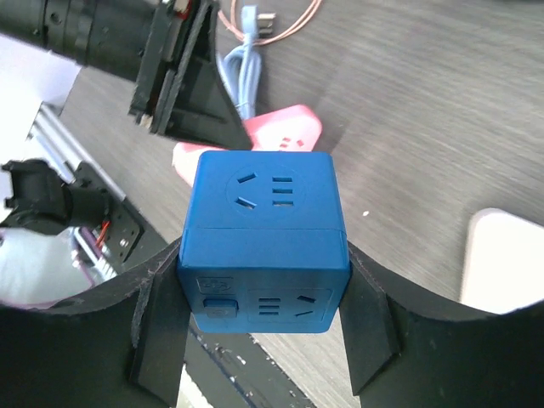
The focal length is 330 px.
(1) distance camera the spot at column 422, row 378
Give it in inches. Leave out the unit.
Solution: 2.5
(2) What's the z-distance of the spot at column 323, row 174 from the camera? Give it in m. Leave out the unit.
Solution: 0.137
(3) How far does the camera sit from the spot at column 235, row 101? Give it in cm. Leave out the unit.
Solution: 38.0
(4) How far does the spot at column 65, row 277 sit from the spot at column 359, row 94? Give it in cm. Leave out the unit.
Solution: 56.1
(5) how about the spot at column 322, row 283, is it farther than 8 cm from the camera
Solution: Yes.
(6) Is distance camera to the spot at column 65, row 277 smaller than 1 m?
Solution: Yes.
